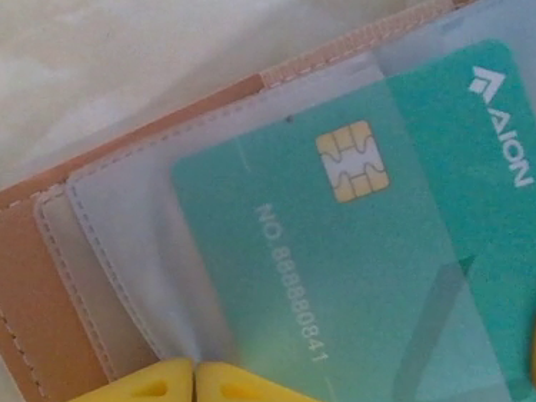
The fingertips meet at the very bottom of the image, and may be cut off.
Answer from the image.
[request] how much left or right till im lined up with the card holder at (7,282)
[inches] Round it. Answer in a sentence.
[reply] The horizontal offset in the image from the tool tip to the card holder at (7,282) is 1 in to the left.
